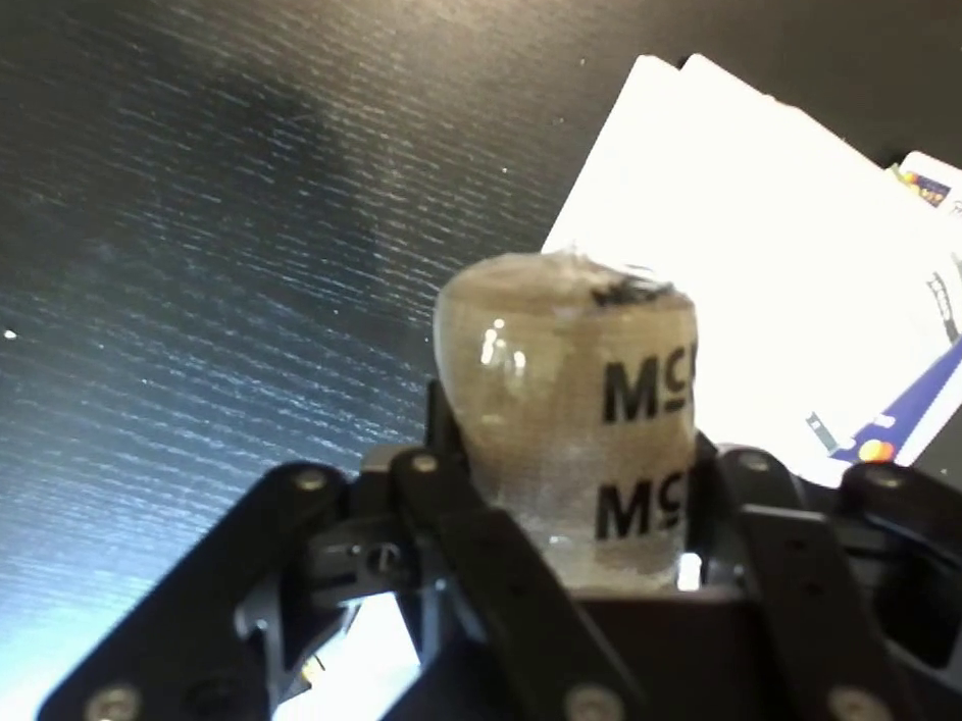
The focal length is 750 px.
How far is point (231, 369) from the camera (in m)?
0.278
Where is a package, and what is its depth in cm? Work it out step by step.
Position in the image: (551, 426)
Opposite edges: (454, 424), (694, 421)
Size in pixels = sqrt((694 - 454)^2 + (424 - 421)^2) = 240 px
Real size: about 4.4 cm
Depth = focal length * real size / size in pixels = 750 * 4.4 / 240 = 13.8 cm
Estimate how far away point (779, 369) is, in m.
0.318
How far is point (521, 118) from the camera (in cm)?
25.6
